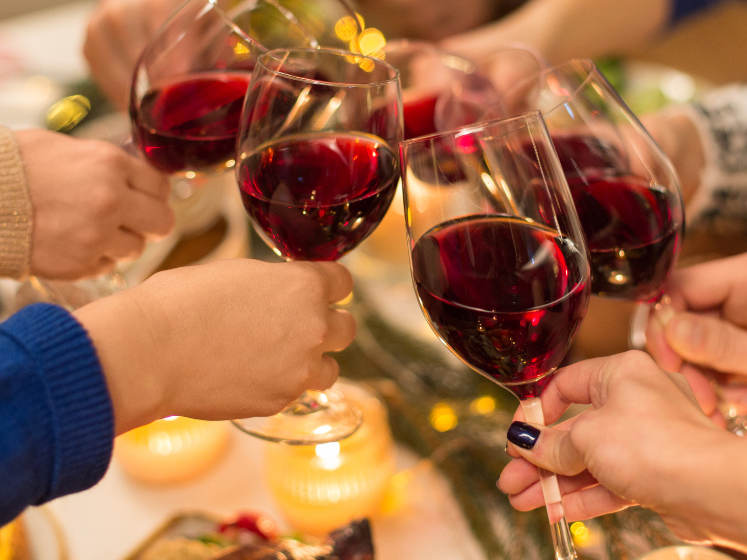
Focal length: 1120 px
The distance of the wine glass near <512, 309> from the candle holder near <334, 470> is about 0.187m.
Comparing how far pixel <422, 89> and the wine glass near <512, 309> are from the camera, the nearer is the wine glass near <512, 309>.
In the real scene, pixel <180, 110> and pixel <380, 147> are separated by 0.119m, point to point.
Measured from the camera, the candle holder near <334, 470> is 0.607m away.
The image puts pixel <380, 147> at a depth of 0.512m.
